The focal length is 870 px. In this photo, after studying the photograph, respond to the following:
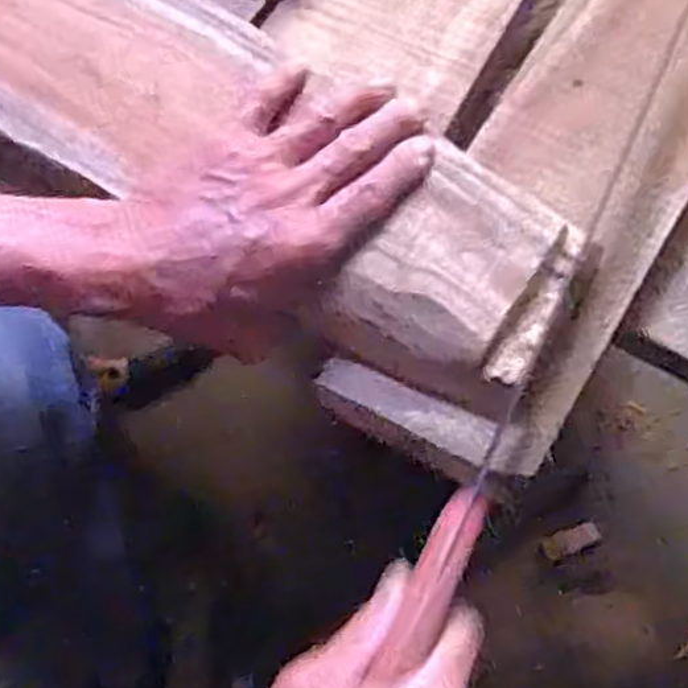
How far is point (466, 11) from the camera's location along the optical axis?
1.800 feet

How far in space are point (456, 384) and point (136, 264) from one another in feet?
0.538

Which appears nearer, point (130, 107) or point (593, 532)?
point (130, 107)

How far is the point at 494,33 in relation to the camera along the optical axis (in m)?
0.543

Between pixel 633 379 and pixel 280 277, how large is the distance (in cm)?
64.8

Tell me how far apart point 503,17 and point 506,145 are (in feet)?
0.320

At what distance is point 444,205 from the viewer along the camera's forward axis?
0.448 meters

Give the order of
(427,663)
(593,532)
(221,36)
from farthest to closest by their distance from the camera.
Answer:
1. (593,532)
2. (221,36)
3. (427,663)

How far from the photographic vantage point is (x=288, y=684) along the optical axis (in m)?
0.360

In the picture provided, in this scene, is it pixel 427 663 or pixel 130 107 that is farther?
pixel 130 107

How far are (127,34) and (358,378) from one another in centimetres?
23.2

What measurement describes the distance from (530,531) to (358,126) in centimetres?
61.2

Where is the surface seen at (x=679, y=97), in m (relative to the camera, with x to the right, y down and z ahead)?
(0.198, -0.145, 0.511)

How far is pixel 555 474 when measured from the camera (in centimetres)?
96.4

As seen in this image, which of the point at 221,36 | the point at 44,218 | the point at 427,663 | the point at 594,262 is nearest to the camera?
the point at 427,663

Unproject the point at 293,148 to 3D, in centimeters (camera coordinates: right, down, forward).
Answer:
(-2.3, -9.4, 43.8)

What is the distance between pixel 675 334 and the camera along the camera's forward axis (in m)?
0.482

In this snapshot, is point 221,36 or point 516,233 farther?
point 221,36

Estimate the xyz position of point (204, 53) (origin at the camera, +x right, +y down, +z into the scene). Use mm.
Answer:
(-74, -157, 497)

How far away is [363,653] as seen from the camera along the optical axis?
355 mm

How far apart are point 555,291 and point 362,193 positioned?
10.9 cm

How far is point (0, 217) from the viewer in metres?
0.397

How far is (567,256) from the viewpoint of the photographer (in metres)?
0.444
